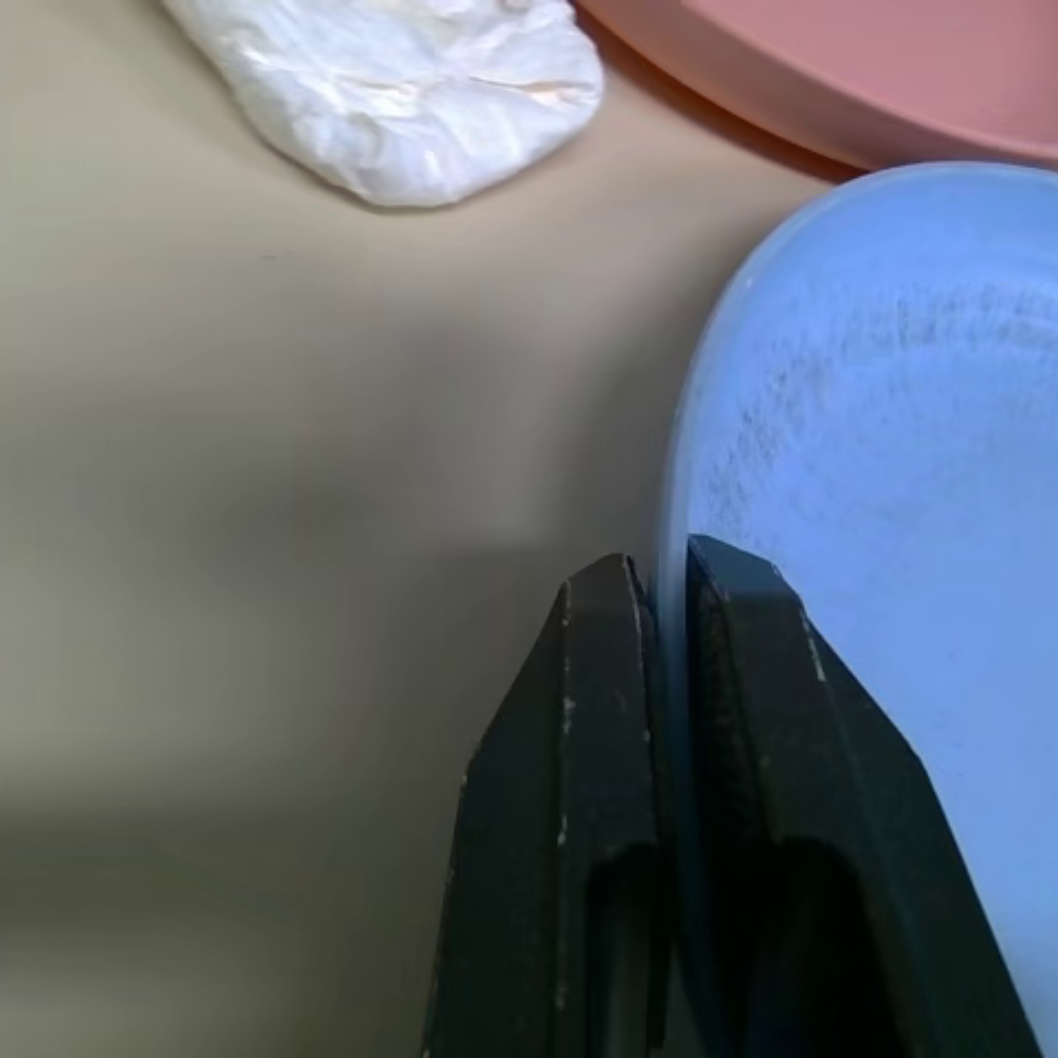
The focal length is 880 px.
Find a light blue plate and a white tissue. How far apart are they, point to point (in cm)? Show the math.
Light blue plate: at (984, 391), depth ~ 15.0 cm
White tissue: at (411, 100), depth ~ 13.3 cm
Difference across the image ~ 10.4 cm
Depth difference = 15.0 - 13.3 = 1.7 cm
Straight-line distance = sqrt(difference across the image**2 + depth difference**2) = sqrt(10.4**2 + 1.7**2) = 10.5 cm
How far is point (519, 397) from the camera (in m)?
0.13
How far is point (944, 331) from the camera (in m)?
0.15
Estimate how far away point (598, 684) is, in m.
0.07
